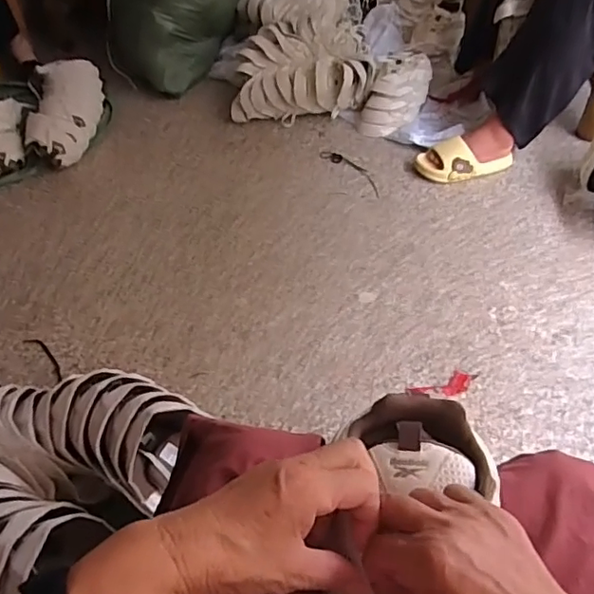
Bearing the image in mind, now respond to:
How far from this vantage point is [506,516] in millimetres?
308

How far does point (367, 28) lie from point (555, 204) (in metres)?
0.864

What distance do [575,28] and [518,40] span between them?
121 mm

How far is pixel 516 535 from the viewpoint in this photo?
299mm

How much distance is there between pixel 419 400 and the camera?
410 millimetres

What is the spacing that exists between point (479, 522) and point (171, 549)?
16.4cm

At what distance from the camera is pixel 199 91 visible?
5.537 feet

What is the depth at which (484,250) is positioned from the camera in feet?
3.945

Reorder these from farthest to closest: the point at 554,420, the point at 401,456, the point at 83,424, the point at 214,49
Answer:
the point at 214,49, the point at 554,420, the point at 83,424, the point at 401,456

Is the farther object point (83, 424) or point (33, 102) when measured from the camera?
point (33, 102)

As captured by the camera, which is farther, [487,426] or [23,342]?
[23,342]

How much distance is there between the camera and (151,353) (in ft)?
3.357

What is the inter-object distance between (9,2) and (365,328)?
1.467 m

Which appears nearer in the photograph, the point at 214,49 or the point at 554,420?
the point at 554,420

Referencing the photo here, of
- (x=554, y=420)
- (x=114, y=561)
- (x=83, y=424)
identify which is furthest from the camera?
(x=554, y=420)

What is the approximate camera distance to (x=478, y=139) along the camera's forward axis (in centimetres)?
138.4

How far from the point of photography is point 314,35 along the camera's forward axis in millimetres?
1633

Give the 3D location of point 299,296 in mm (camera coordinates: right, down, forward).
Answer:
(5, -1, 1114)

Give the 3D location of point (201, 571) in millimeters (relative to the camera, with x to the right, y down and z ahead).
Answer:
(-49, 140, 282)

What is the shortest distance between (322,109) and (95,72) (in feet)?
2.201

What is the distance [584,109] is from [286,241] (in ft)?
2.985

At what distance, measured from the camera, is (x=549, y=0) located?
4.033ft

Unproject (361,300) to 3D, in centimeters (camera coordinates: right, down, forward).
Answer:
(12.9, 0.7, 110.2)
